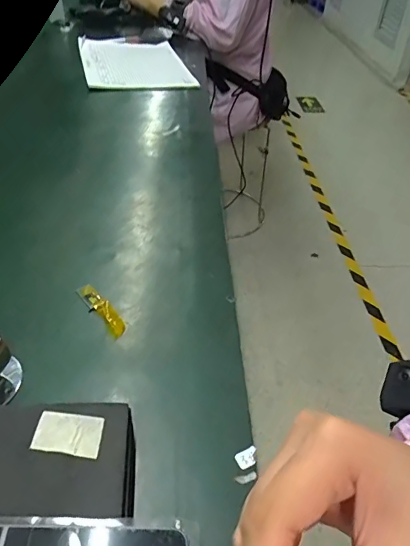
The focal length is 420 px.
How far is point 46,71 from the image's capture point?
1.100 m

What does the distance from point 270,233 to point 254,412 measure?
72.8cm

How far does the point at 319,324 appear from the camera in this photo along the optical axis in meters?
1.328

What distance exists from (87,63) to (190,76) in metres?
0.220

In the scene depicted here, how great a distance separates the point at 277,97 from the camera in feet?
4.081

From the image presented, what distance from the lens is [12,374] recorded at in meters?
0.305

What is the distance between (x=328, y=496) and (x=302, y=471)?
0.012 metres

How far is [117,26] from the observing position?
3.643 ft

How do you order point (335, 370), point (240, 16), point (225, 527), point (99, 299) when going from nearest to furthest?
point (225, 527), point (99, 299), point (240, 16), point (335, 370)

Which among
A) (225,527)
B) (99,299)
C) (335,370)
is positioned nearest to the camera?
(225,527)

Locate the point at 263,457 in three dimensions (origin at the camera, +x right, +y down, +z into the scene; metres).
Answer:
(0.136, 0.431, 0.988)

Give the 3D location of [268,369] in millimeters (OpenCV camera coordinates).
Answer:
(180, 270, 1189)

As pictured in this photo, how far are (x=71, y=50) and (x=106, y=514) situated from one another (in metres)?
1.155

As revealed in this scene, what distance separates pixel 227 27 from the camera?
1004 millimetres

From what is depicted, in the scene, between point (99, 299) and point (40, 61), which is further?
point (40, 61)

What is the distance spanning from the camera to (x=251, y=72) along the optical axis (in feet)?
3.780

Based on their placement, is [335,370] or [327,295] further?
[327,295]

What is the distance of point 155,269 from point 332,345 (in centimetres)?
100.2

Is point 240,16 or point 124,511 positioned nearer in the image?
point 124,511

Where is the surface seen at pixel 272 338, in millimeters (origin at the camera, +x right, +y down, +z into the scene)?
(202, 196, 1256)

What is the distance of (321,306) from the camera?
4.585 feet

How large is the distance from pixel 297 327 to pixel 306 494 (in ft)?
3.863

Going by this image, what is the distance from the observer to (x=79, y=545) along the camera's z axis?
0.638 ft
